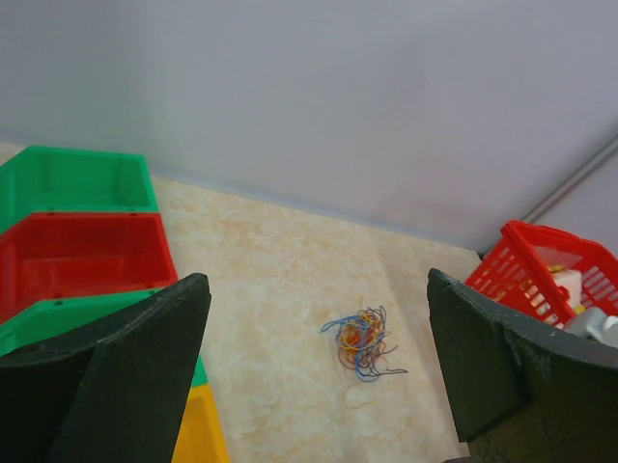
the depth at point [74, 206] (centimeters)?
Roughly 54.3 centimeters.
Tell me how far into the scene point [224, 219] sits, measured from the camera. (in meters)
Roughly 0.672 meters.
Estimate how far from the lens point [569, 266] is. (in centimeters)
Roughly 77.5 centimeters.
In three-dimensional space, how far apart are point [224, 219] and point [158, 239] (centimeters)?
Roughly 19.8 centimeters.
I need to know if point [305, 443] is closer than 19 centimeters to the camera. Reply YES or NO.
NO.
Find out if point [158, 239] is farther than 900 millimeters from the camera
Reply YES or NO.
NO.
